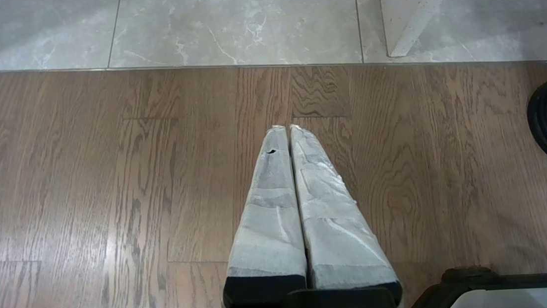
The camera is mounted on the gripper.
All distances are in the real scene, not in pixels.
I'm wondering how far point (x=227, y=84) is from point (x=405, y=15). Roughly 405 mm.
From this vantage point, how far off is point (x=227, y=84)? Looks like 753 mm.
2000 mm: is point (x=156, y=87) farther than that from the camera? no
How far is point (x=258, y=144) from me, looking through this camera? The depth is 703 mm.
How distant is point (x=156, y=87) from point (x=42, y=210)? It comes to 361 mm.
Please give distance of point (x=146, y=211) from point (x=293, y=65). It comes to 466 mm.
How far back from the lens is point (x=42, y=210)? I'd say 659 mm.
